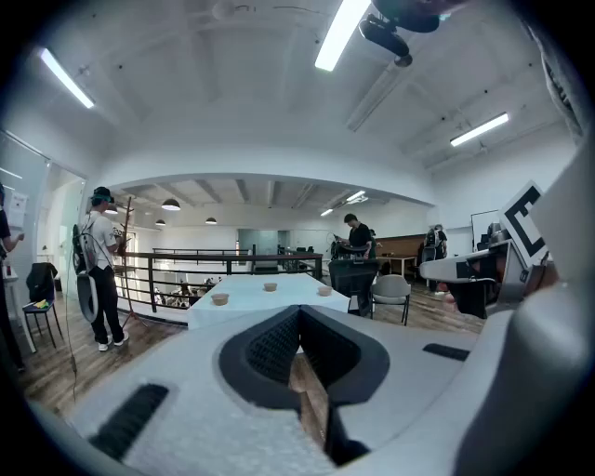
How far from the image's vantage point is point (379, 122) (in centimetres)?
210.5

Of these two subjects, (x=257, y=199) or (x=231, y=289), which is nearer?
(x=231, y=289)

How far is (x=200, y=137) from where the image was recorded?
5.593 ft

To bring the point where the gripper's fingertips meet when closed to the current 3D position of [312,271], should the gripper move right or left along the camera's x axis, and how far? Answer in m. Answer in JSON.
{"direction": "right", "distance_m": 0.226}

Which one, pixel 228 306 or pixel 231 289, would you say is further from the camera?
pixel 231 289

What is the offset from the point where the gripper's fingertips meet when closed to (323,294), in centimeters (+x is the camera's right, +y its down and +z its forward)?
(18.4, 35.8, 84.4)

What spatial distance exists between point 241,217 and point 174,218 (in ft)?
10.689

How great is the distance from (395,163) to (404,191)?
0.679m

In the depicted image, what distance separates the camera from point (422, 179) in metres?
2.788

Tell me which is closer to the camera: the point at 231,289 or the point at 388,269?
the point at 231,289

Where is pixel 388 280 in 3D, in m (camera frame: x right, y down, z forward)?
(1.045, 0.499, 1.412)

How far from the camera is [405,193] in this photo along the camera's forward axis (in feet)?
8.291

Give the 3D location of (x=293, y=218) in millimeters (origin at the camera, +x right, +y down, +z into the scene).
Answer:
(-178, -842, 6494)

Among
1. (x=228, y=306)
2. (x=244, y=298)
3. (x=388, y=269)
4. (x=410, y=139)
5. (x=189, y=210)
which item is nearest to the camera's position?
(x=228, y=306)

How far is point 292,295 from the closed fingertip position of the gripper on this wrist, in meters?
0.953

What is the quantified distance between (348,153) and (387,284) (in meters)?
2.251

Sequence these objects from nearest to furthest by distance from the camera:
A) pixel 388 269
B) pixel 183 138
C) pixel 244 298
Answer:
pixel 244 298 → pixel 183 138 → pixel 388 269

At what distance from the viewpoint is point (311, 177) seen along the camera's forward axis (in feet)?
6.693

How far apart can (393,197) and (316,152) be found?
1.895m

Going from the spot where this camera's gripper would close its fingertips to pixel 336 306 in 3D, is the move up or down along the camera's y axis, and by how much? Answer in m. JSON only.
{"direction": "down", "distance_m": 0.407}

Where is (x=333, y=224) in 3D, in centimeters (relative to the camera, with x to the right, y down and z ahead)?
(184.8, -63.7, 702.4)

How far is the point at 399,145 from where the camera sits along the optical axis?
2566 mm

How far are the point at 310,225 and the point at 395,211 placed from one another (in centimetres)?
361.7

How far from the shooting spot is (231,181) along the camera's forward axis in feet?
15.782

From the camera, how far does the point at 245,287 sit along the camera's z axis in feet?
3.712

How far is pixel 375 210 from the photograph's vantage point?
5.315m

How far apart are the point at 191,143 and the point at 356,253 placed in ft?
9.152
